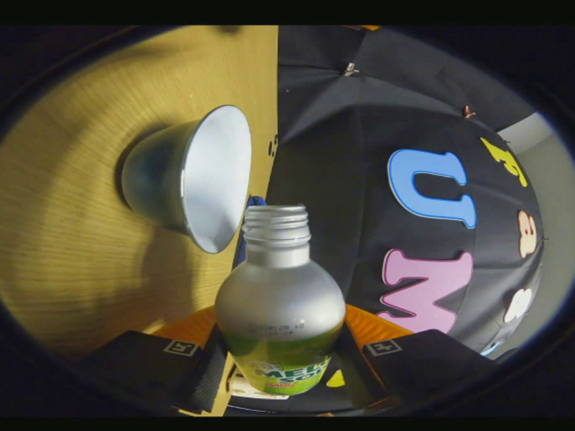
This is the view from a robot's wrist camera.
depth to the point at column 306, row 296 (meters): 0.09
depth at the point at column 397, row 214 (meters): 0.57
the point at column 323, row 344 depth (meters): 0.08
